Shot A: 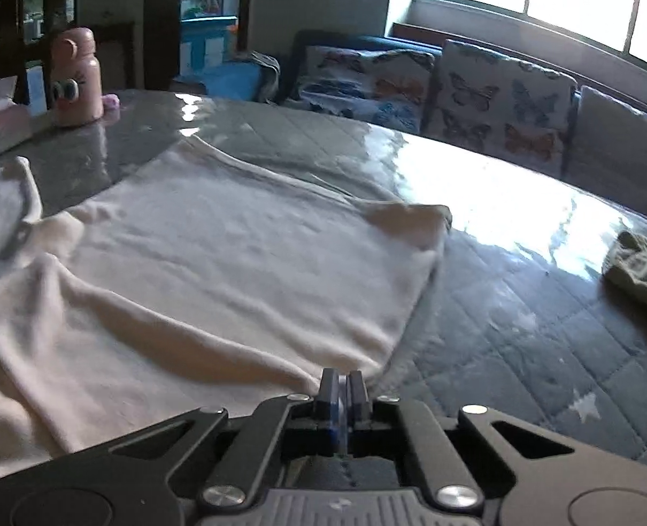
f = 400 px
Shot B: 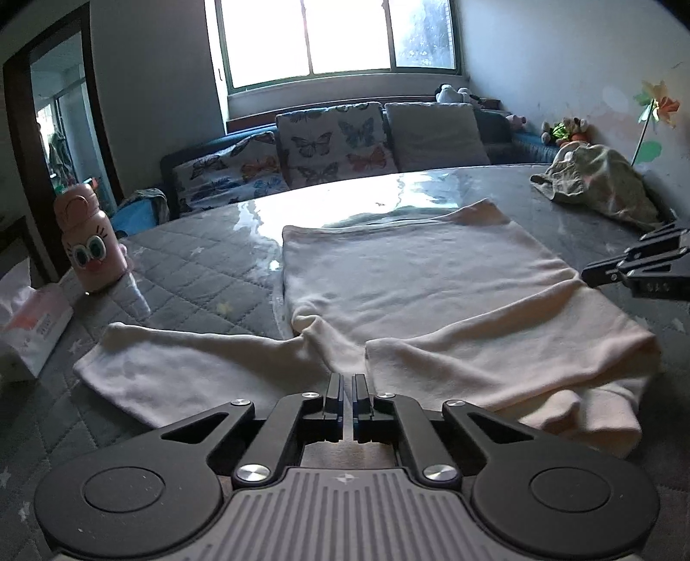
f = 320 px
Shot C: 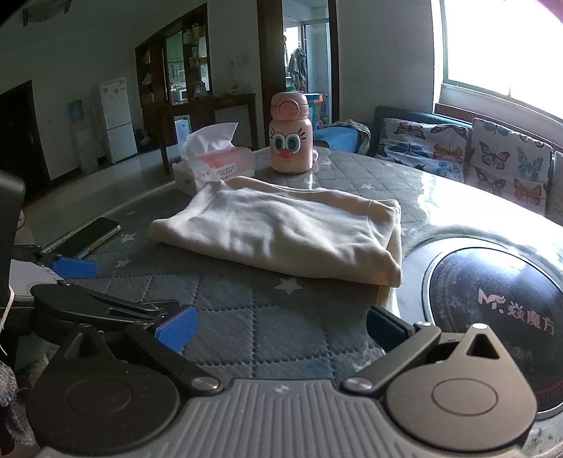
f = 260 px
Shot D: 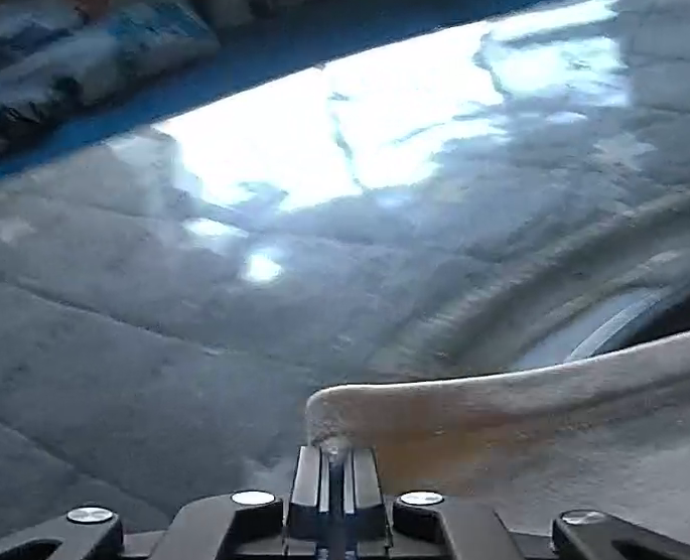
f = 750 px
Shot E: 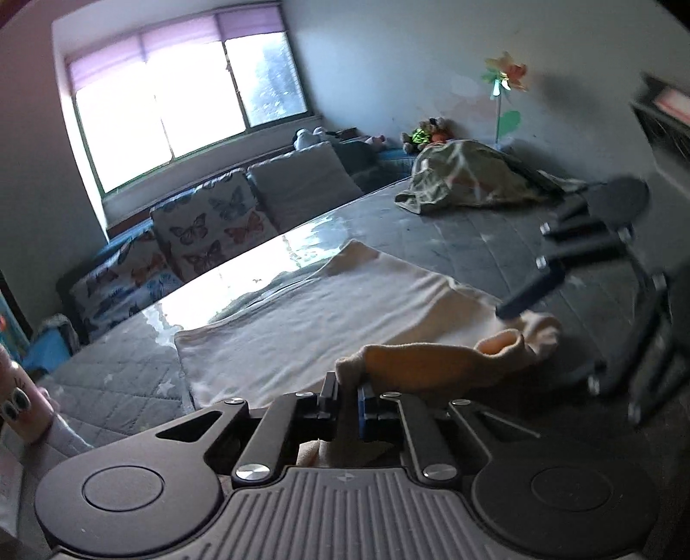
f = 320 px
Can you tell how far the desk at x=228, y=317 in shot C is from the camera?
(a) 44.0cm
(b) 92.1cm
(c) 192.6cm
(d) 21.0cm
(d)
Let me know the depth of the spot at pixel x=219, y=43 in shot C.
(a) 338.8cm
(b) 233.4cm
(b)
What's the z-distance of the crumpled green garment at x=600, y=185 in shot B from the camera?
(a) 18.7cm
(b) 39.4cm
(b)
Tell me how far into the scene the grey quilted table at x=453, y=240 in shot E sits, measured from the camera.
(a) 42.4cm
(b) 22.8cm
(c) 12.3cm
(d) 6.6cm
(a)
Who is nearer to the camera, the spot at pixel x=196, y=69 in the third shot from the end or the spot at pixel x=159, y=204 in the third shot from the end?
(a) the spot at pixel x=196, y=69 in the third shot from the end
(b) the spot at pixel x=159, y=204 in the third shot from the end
(b)
